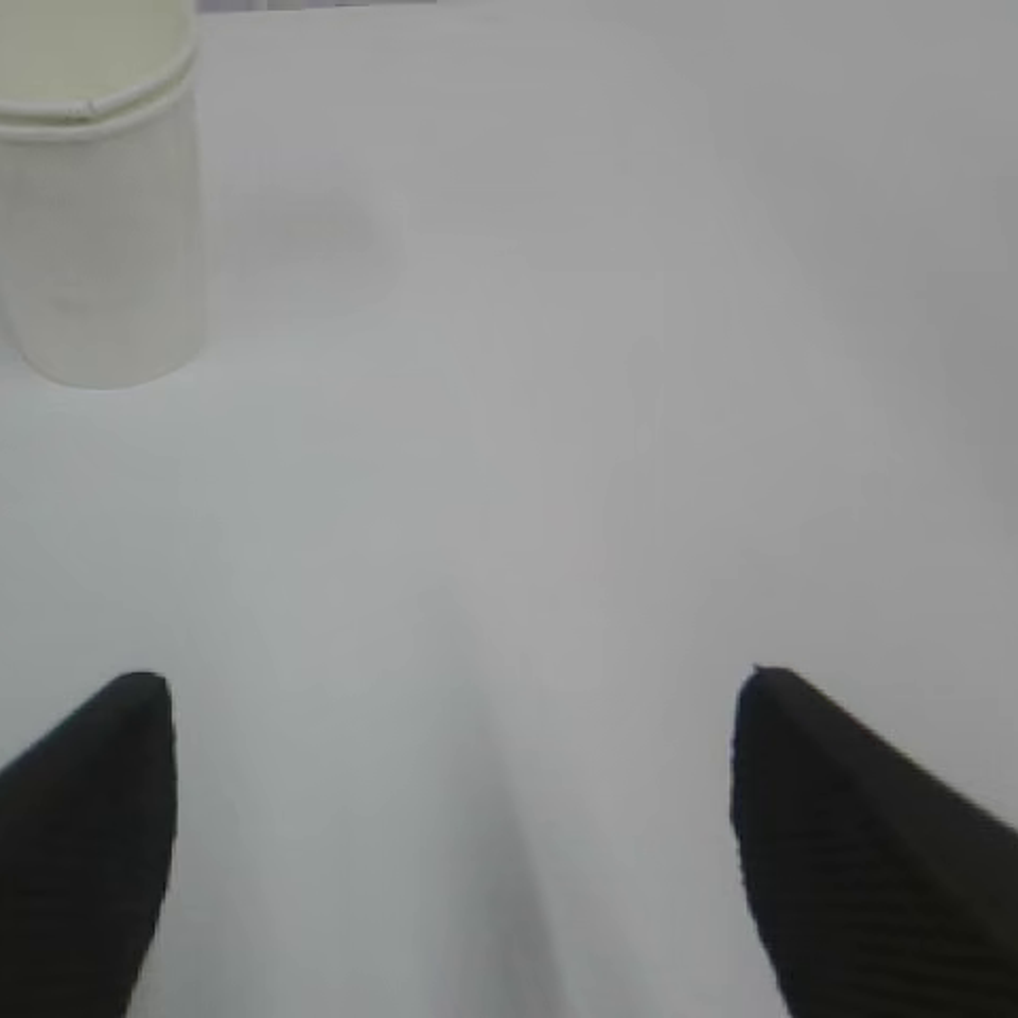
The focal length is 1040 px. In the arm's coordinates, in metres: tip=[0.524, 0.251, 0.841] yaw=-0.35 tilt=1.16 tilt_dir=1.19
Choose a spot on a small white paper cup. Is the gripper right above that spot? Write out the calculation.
Small white paper cup: at (64, 191)
Spot straight below the gripper: (419, 1013)
Gap right in the picture: about -0.087 m
Gap up in the picture: about 0.150 m
Picture right, in the arm's axes = (cos(yaw), sin(yaw)) = (cos(-0.35), sin(-0.35)) = (0.939, -0.343)
Picture up, in the arm's axes = (-sin(yaw), cos(yaw)) = (0.343, 0.939)
Move = gap right * picture right + gap up * picture up = -0.087 * (0.939, -0.343) + 0.150 * (0.343, 0.939) = (-0.030, 0.171) m
New position = tip + move = (0.524, 0.251) + (-0.030, 0.171) = (0.494, 0.422) m
Distance to move = sqrt((-0.030)^2 + 0.171^2) = 0.174 m
Lined up (within 0.02 m)? 0.174 >= 0.02, so no
